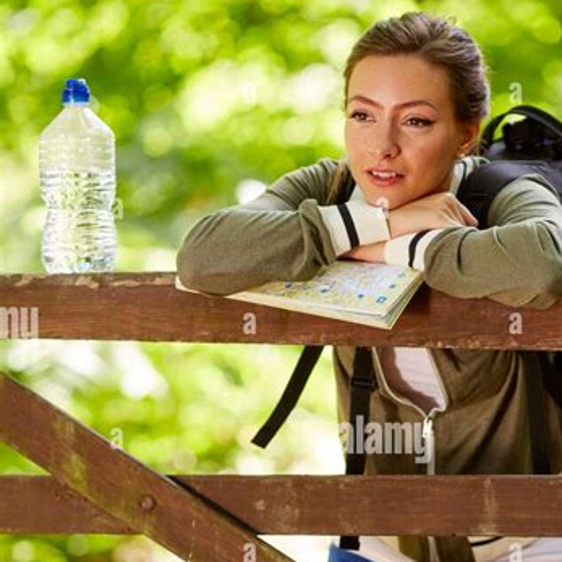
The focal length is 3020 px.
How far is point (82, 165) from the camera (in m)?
5.70
